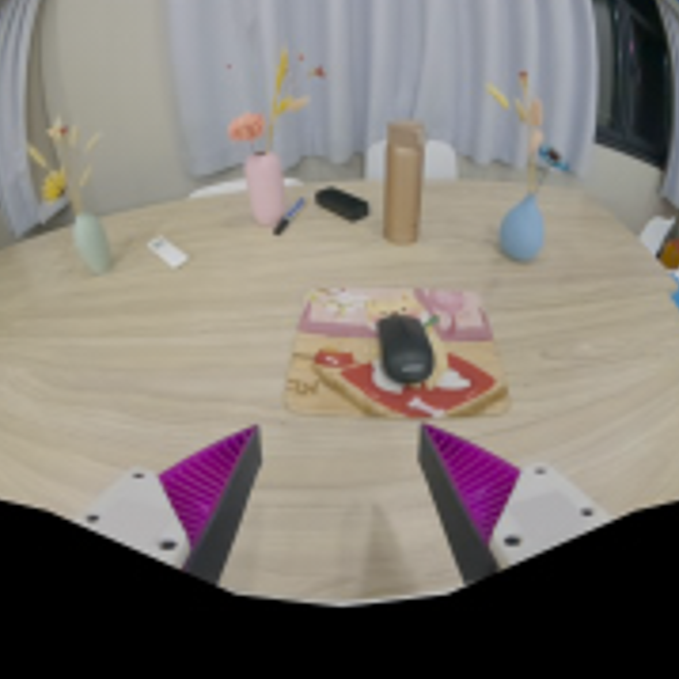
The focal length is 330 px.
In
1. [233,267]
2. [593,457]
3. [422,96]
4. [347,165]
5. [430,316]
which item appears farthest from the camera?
[347,165]

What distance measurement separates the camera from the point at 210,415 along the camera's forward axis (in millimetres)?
350

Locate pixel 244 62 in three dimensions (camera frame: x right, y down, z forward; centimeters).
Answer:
(-31.5, -88.3, 75.6)

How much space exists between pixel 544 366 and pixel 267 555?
391 millimetres

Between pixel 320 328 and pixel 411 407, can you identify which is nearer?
pixel 411 407

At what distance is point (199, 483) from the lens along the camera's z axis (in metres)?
0.106

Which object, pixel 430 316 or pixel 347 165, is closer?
pixel 430 316

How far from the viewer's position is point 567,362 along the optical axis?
377 mm

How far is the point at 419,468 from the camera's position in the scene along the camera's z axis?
30.6 centimetres

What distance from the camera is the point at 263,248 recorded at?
568 millimetres

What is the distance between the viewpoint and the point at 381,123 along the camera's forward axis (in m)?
0.942

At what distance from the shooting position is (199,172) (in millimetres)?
1012

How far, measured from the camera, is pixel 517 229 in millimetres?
477

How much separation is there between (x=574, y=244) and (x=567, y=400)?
43.3cm

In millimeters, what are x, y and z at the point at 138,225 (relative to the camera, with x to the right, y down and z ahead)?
(-502, -269, 678)

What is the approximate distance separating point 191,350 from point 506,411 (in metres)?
0.398

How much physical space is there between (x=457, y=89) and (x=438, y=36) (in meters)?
0.227

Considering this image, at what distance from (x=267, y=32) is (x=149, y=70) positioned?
1.563ft

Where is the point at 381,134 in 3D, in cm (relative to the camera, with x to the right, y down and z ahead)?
(14.3, -69.3, 97.2)

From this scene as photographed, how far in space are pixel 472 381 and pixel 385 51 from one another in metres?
1.017

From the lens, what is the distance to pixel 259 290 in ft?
1.614

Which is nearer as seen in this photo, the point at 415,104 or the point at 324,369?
the point at 324,369

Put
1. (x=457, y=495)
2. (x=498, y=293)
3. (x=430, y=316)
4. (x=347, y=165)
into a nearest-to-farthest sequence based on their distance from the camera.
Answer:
(x=457, y=495) < (x=430, y=316) < (x=498, y=293) < (x=347, y=165)
